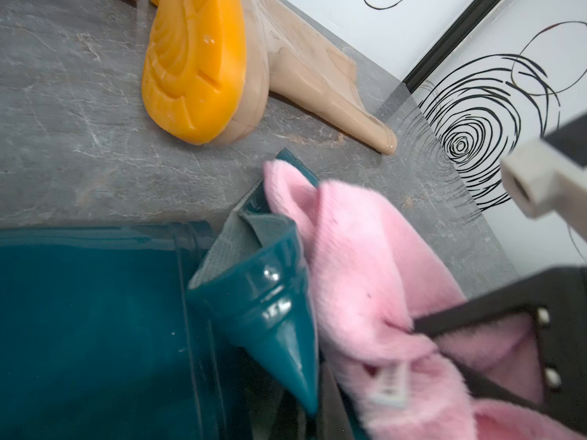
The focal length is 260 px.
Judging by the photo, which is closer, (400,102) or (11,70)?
(11,70)

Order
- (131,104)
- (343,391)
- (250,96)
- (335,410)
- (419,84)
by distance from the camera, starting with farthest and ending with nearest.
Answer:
(419,84)
(131,104)
(250,96)
(343,391)
(335,410)

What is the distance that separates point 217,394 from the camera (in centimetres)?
9.9

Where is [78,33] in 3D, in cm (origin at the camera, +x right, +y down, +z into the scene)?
(-13.5, -11.1, 17.8)

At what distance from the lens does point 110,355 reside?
8.8cm

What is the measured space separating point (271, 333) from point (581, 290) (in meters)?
0.12

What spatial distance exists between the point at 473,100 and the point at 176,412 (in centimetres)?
70.7

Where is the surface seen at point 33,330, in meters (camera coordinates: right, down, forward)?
(-0.076, 0.030, 0.082)

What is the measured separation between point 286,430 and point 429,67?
0.77m

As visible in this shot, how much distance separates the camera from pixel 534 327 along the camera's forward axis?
0.10 m

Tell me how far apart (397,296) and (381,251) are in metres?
0.02

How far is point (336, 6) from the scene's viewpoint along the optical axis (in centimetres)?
50.3

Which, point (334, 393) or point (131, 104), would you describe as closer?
point (334, 393)

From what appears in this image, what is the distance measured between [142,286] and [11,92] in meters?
0.12

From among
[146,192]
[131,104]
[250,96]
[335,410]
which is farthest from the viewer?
[131,104]

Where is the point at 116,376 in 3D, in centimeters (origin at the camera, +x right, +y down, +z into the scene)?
(-5.6, 4.7, 8.7)

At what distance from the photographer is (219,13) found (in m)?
0.11

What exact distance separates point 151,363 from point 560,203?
19.8 centimetres

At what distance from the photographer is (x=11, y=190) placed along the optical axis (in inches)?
4.65

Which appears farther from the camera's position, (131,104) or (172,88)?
(131,104)

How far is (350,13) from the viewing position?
516 millimetres

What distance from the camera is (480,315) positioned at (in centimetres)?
11.5

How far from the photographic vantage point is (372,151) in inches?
13.09
